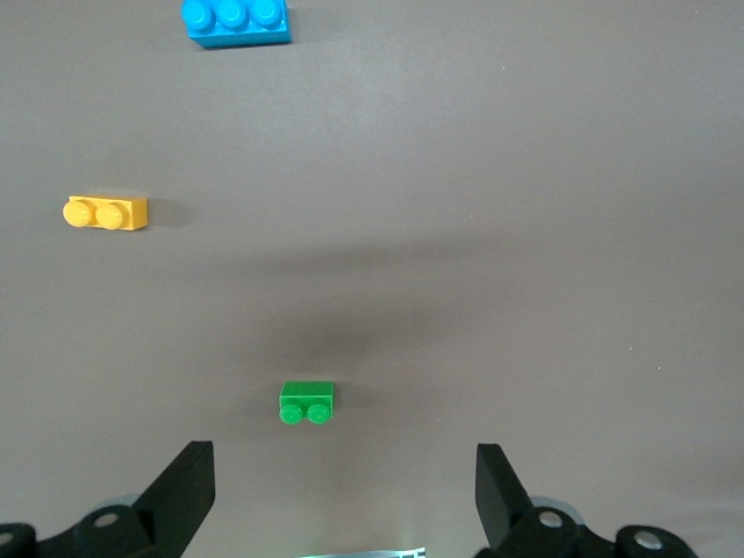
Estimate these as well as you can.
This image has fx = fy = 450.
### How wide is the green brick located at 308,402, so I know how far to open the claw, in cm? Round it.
Close to 5 cm.

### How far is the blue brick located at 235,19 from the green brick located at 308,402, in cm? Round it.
About 41 cm, straight-line.

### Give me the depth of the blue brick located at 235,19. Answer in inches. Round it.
It's about 16 in away.

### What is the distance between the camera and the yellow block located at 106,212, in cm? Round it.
It's about 45 cm away.

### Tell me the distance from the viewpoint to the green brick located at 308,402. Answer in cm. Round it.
Approximately 55 cm.

